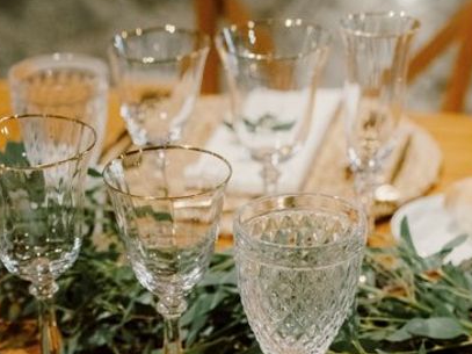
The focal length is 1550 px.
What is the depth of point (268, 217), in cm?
107.0
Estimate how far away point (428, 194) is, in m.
1.376
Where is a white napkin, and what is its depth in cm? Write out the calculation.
Location: (288, 168)
Opposite edges: (226, 189), (339, 103)
Size in the image = √((339 − 226)² + (189 − 103)²) = 142 px
Actual size ≈ 13.1 cm
Distance = focal length × actual size / size in the image = 1550 × 13.1 / 142 = 143.0 cm
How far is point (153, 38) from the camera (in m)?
1.351
